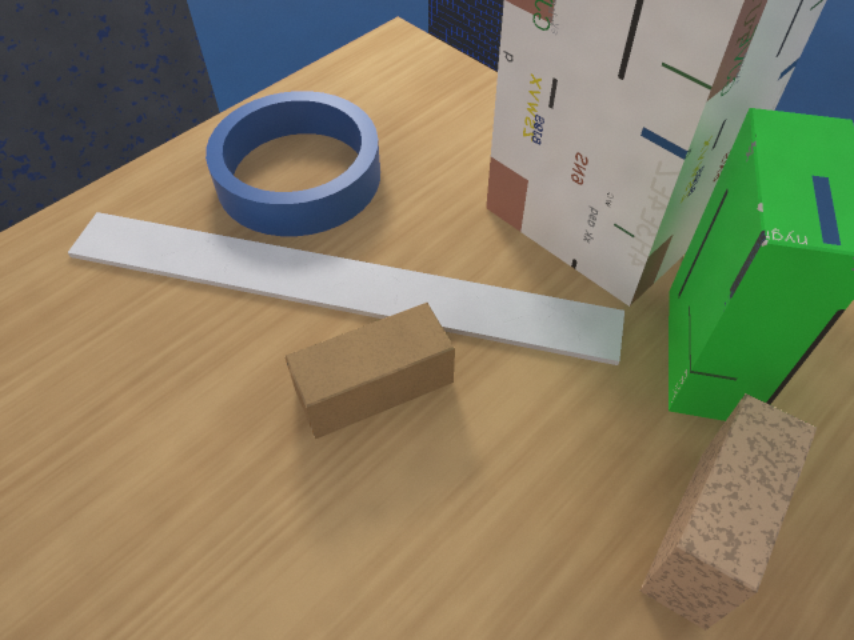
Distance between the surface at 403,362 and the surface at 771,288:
14 centimetres
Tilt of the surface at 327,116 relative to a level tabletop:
90 degrees
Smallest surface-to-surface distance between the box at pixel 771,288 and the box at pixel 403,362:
10 centimetres
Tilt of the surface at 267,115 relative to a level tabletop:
90 degrees
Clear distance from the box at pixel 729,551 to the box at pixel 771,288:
2 centimetres
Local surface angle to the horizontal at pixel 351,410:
90 degrees
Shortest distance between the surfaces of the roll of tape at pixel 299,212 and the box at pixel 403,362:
9 centimetres
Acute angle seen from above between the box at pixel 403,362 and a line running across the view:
25 degrees
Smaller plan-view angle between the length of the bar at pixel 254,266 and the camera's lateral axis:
14 degrees
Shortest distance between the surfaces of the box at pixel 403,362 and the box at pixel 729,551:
11 centimetres
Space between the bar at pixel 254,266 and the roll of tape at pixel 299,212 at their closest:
1 centimetre
